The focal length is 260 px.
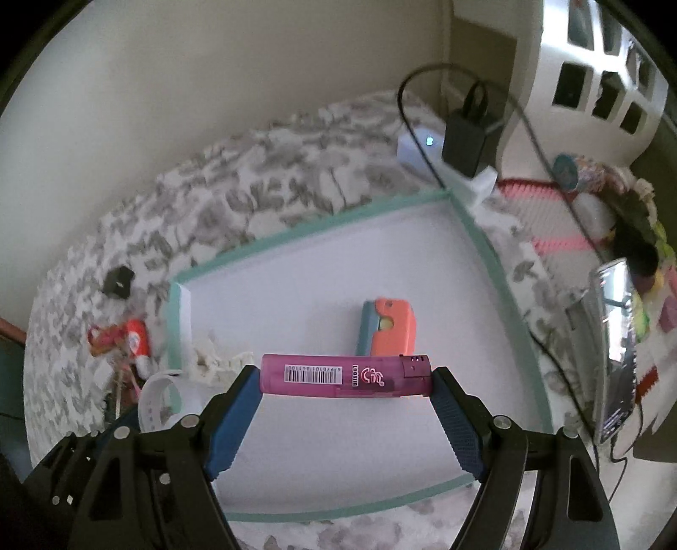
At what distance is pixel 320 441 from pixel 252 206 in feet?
0.855

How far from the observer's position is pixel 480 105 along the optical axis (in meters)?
0.152

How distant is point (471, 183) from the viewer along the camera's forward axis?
0.727 ft

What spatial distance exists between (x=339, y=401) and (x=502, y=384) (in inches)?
5.24

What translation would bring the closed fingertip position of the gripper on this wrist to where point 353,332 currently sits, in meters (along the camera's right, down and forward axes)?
(0.008, -0.009, 0.081)

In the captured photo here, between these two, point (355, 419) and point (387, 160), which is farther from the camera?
point (387, 160)

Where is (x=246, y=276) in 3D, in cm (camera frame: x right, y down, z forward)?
(-9.6, -2.1, 24.6)

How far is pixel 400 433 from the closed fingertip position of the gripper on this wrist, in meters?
0.091

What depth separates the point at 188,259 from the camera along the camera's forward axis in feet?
0.891

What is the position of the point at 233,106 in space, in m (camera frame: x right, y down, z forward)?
(-0.197, -0.344, 0.343)

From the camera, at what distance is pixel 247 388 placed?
99 millimetres

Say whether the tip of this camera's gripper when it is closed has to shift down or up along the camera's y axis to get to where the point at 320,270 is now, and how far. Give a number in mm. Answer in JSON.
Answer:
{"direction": "up", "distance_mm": 61}

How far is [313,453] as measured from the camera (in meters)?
0.178

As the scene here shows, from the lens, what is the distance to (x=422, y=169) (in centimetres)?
26.1

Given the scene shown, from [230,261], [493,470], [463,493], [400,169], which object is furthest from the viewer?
[400,169]

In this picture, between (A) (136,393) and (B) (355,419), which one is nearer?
(B) (355,419)

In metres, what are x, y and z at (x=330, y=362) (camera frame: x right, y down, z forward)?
(-0.006, 0.029, 0.117)

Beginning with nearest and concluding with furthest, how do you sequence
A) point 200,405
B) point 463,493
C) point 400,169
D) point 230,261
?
point 463,493
point 200,405
point 230,261
point 400,169

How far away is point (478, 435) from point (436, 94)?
22.93 inches

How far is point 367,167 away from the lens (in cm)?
28.0

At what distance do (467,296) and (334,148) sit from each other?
0.248m

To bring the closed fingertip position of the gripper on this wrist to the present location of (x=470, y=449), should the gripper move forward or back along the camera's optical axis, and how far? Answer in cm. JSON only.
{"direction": "back", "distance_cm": 6.2}

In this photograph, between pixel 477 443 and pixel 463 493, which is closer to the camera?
pixel 477 443

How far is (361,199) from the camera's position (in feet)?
0.864

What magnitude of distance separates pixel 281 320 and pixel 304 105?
405 mm

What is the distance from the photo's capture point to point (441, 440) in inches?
6.60

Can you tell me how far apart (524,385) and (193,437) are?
0.736 feet
